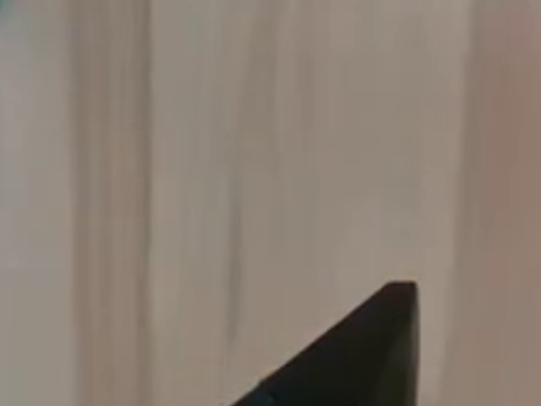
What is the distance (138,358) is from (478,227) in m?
0.115

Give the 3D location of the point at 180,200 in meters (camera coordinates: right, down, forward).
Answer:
(-0.025, -0.001, 0.255)

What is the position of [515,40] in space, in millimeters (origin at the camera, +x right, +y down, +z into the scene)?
(71, -48, 223)

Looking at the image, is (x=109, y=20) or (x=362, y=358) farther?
(x=109, y=20)

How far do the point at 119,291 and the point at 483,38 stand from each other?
5.38 inches

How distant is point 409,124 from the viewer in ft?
0.770

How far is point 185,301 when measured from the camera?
0.261m

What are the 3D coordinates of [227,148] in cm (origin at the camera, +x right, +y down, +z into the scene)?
(-1.1, -1.6, 24.8)

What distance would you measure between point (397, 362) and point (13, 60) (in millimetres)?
193

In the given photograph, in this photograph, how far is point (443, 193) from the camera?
237mm

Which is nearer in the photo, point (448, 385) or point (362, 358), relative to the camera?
point (362, 358)

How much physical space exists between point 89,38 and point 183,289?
80mm

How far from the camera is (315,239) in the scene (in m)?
0.249

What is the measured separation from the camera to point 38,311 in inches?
10.72

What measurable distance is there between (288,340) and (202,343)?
0.089 ft

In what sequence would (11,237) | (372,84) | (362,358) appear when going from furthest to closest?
(11,237) > (372,84) > (362,358)

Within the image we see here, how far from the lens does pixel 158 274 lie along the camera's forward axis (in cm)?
26.1

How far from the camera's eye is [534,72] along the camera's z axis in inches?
8.80

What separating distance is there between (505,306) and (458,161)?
4.8 cm

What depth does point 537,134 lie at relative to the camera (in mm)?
227

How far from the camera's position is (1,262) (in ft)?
0.889

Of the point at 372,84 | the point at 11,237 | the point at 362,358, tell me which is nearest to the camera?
the point at 362,358
